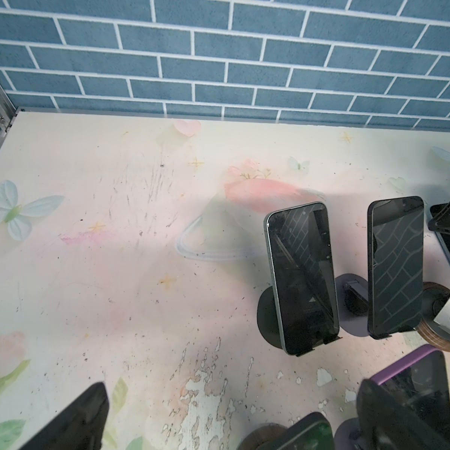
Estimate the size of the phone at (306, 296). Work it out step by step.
Physical size: about 14.6 cm
Opposite edges: (294, 207), (313, 348)
Size in the image = sqrt((313 - 294)^2 + (348 - 207)^2) = 142 px
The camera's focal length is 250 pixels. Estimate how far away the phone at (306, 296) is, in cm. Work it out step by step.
Distance from the camera = focal length * physical size / size in the image = 250 * 14.6 / 142 = 25.7 cm
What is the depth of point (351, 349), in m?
0.335
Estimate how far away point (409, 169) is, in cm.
51.7
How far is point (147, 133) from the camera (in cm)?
49.1
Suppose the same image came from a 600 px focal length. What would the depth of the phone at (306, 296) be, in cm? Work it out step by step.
Distance from the camera = focal length * physical size / size in the image = 600 * 14.6 / 142 = 61.7 cm
